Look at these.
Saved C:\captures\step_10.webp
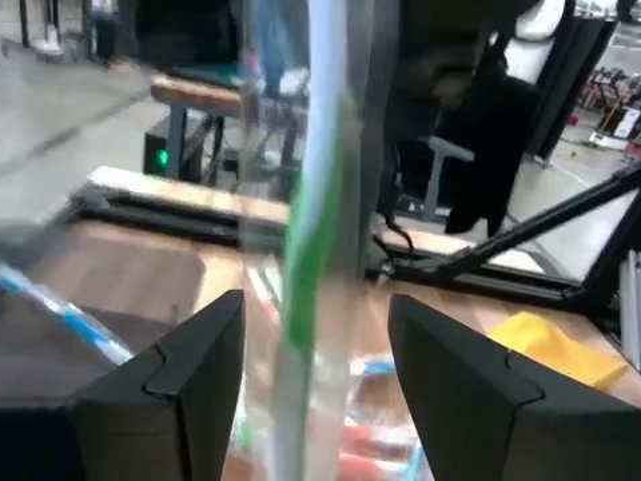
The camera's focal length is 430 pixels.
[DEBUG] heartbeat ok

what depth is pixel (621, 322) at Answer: 0.6 m.
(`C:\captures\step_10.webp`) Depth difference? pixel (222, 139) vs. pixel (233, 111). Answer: 1.1 m.
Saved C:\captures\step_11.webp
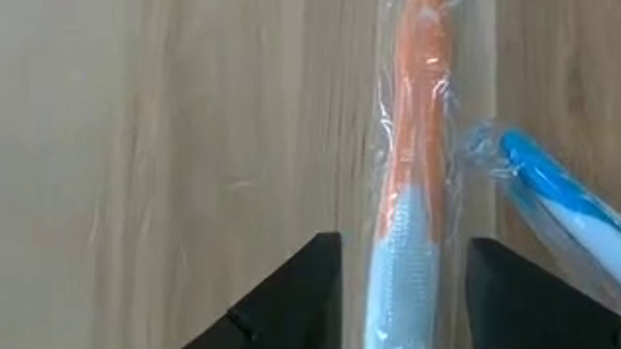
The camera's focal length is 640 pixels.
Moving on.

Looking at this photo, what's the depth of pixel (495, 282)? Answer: 0.1 m.
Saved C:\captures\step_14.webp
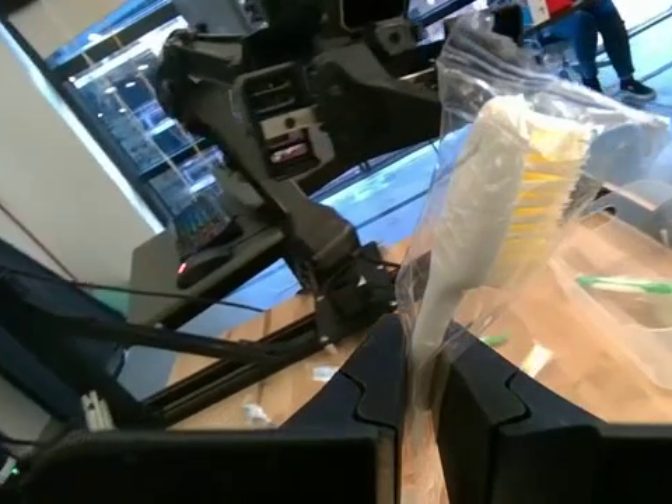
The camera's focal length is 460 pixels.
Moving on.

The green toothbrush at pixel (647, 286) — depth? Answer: 0.4 m.
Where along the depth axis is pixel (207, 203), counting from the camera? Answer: 1.3 m.
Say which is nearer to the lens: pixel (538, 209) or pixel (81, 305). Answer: Pixel (538, 209).
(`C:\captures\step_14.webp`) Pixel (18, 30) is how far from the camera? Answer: 3.1 m.
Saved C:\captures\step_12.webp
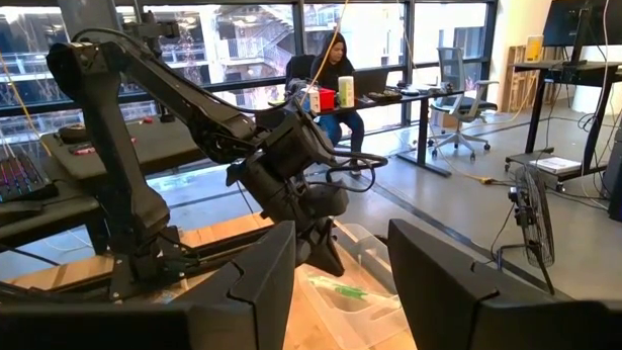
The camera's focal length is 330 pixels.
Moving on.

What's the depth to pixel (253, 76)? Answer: 3.6 m.
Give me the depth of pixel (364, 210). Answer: 2.6 m.
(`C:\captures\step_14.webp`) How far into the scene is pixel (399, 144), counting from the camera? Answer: 0.2 m.
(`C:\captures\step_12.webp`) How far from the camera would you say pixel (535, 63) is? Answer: 2.6 m.
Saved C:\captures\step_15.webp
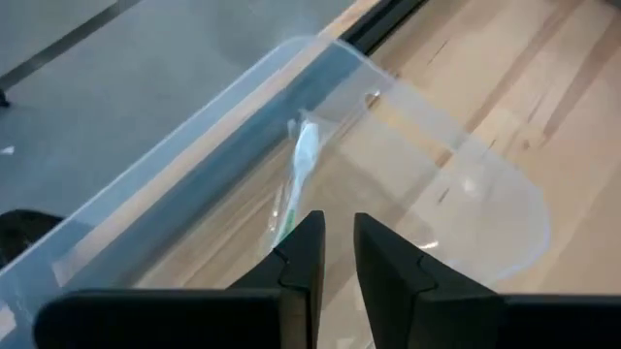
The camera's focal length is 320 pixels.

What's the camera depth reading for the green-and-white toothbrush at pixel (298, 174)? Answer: 0.2 m.
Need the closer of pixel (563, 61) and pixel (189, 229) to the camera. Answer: Pixel (189, 229).
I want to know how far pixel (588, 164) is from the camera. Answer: 0.2 m.
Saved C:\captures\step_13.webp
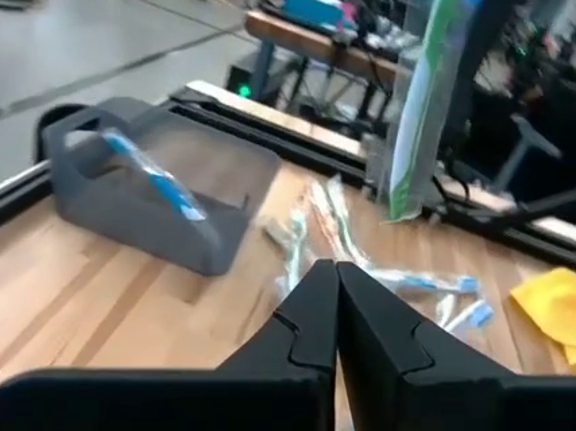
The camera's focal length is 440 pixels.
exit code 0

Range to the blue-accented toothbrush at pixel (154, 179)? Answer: 0.5 m.
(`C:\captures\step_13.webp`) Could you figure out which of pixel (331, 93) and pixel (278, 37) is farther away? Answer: Pixel (331, 93).
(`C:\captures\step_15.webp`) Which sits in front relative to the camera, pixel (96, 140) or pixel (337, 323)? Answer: Pixel (337, 323).
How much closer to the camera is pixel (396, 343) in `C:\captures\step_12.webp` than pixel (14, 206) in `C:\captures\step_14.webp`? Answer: 3.1 m.
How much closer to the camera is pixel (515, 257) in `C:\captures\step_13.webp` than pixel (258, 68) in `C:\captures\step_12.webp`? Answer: 3.0 m.
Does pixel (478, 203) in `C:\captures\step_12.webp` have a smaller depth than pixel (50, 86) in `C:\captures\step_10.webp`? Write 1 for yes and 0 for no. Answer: 1
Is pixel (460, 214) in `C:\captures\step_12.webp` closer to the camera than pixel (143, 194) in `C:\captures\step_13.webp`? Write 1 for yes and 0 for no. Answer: 0
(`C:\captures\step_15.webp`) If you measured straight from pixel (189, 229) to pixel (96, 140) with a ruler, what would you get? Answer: 1.2 m.
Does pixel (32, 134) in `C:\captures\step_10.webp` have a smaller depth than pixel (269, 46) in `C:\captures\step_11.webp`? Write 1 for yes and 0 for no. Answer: 0
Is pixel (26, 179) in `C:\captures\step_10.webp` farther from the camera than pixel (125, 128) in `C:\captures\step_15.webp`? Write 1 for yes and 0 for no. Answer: 1
